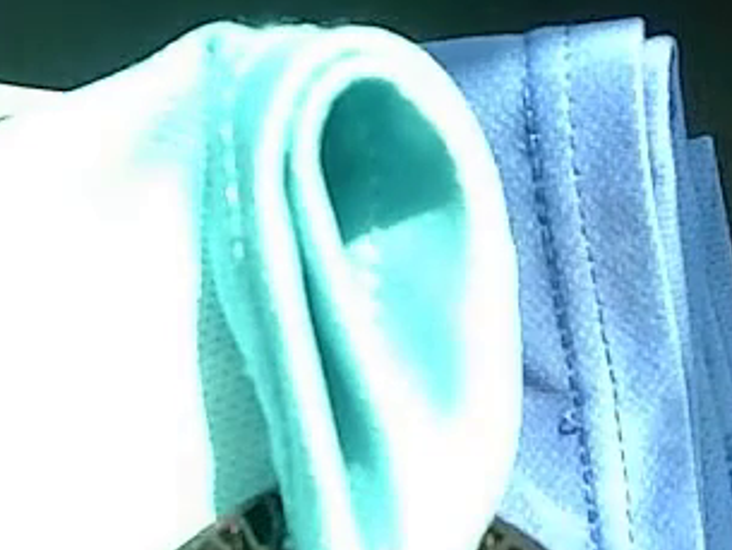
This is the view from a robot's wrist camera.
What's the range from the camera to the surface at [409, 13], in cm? 25.2 cm
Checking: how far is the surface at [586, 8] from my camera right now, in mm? 265 mm
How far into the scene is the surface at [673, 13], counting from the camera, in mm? 272 mm
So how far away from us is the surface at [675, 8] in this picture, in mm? 273 mm
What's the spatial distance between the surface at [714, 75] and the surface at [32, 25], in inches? 6.3 in
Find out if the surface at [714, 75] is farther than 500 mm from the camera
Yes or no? no
